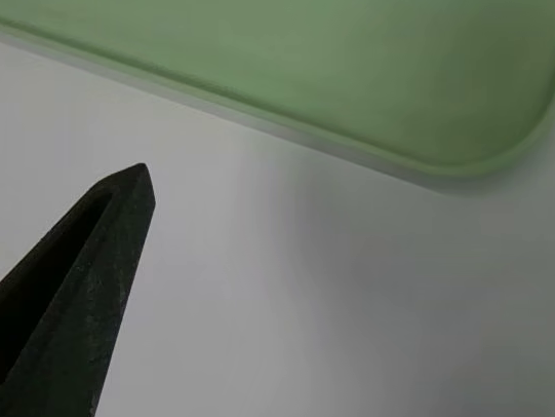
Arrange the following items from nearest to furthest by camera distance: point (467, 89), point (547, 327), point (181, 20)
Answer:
point (547, 327)
point (467, 89)
point (181, 20)

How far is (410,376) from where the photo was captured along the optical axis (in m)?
0.210

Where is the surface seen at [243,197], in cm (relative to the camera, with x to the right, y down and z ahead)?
(-1.2, -0.4, 24.7)

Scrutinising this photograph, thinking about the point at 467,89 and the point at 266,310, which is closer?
the point at 467,89

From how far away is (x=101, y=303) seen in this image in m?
0.099

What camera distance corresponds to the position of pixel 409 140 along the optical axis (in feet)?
0.722

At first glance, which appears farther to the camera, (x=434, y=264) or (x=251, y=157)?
(x=251, y=157)

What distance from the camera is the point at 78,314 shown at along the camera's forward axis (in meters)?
0.091

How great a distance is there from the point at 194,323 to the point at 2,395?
17.5cm

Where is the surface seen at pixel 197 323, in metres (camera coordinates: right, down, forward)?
(-0.028, 0.042, 0.248)

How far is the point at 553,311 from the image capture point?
193mm

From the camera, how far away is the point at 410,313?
213mm

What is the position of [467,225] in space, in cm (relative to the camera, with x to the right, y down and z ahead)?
(6.1, 0.5, 20.9)

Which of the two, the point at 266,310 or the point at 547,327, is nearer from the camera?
the point at 547,327

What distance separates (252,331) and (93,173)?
3.82 inches

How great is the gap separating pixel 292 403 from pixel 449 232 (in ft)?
0.258

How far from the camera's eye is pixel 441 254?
0.693ft

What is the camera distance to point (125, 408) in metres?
0.257

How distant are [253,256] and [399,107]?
0.242 ft

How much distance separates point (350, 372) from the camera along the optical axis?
0.720 ft

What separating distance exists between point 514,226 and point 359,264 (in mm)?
53

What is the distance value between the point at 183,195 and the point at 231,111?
3.7 centimetres

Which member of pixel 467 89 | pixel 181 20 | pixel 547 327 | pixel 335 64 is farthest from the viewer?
pixel 181 20
